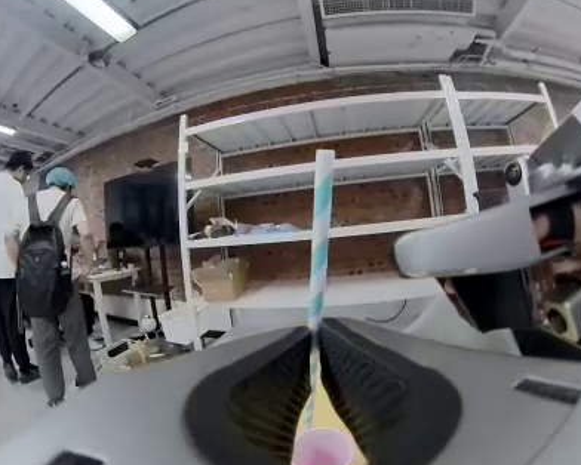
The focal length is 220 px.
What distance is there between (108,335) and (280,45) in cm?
305.0

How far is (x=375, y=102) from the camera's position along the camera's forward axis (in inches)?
48.28

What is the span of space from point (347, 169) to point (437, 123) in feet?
3.511

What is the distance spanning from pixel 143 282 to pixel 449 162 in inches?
107.89

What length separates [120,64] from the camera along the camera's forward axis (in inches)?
59.31

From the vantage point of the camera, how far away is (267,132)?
1.607 metres

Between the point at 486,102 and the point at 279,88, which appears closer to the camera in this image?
the point at 486,102

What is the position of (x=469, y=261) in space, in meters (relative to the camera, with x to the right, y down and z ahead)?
(0.081, 0.014, 0.084)

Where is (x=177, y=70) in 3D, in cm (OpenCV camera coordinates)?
(-116.4, -160.9, 180.0)

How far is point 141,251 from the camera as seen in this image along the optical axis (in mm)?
2144

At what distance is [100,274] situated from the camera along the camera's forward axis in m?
1.740

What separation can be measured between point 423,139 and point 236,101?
181.3cm

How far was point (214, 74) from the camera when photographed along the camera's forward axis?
197.2cm

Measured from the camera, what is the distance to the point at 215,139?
164.2 centimetres

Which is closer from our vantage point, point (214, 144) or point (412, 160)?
point (412, 160)

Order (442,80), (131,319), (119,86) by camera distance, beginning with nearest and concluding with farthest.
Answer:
(442,80), (119,86), (131,319)

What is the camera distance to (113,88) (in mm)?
1796

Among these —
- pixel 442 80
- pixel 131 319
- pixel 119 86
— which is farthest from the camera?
pixel 131 319

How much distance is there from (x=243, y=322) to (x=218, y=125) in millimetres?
1573

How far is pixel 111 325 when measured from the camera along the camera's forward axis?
7.109ft

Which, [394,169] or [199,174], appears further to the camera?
[199,174]

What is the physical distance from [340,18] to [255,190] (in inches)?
58.78

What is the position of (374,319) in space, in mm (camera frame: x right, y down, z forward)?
(655, 696, 1654)
